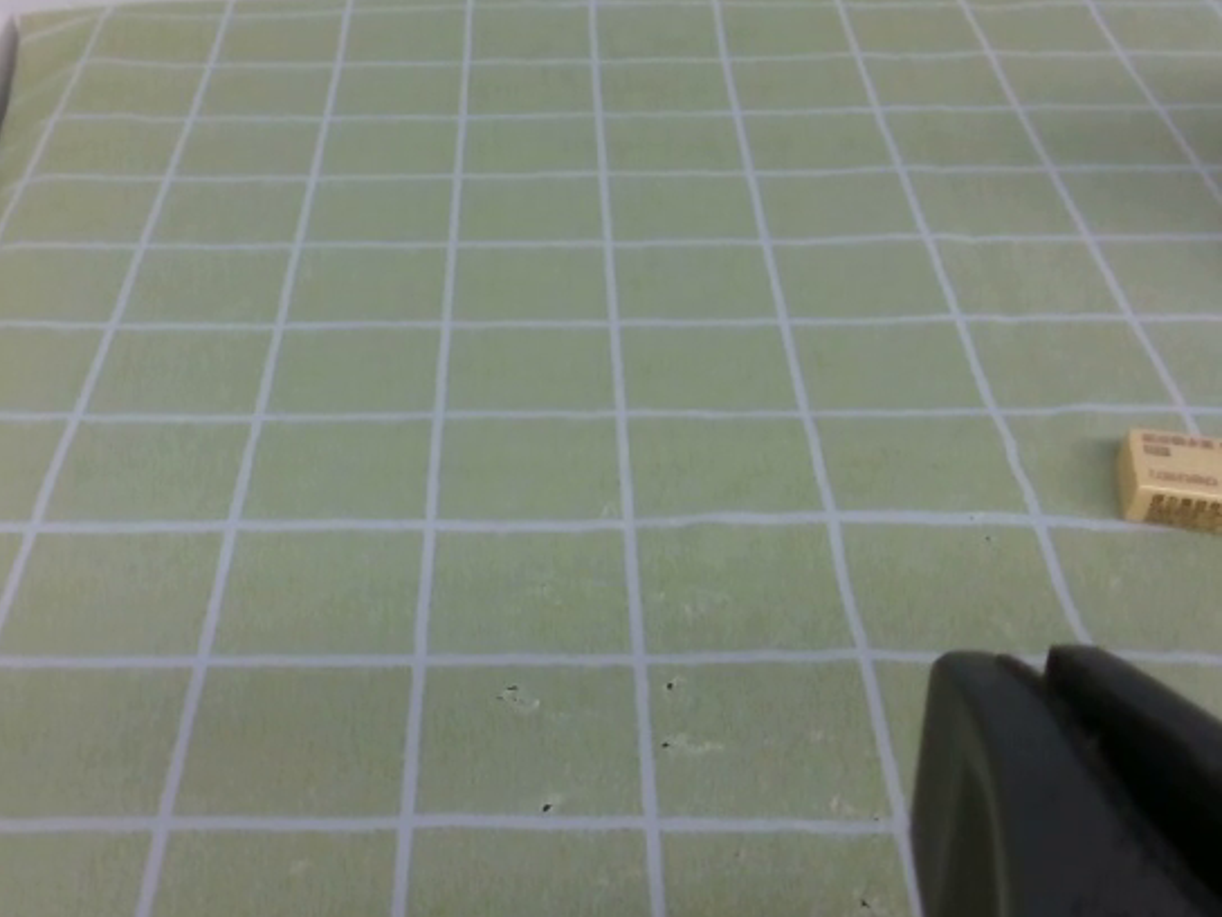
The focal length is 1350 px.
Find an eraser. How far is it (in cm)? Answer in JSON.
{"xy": [1173, 477], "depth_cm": 32.1}
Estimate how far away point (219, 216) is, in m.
0.440
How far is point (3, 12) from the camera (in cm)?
56.7
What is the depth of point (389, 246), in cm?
42.3
